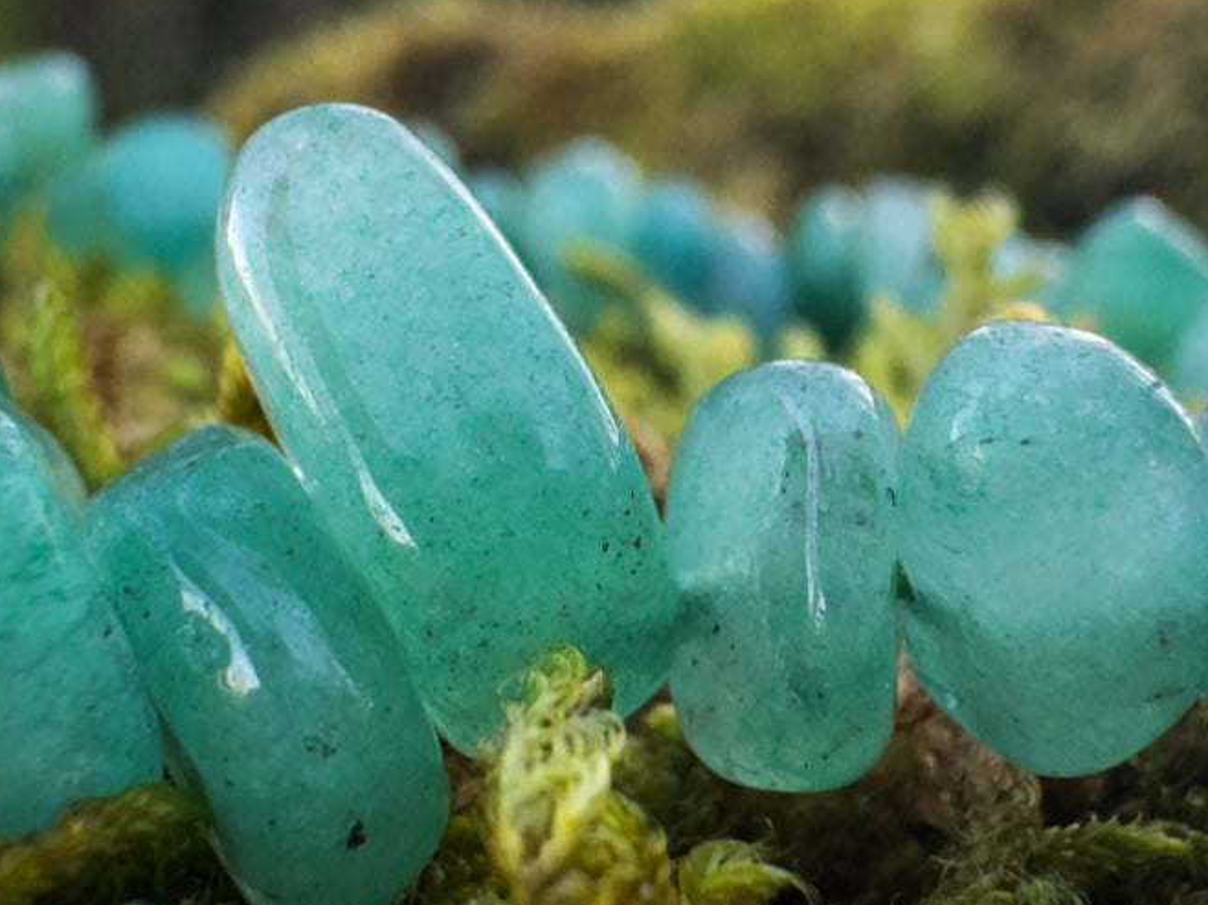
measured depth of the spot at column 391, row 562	1.4 inches
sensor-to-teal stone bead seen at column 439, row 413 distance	1.4 inches
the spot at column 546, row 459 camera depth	1.4 inches
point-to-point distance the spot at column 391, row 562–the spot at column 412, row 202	0.3 inches
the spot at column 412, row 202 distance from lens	1.4 inches
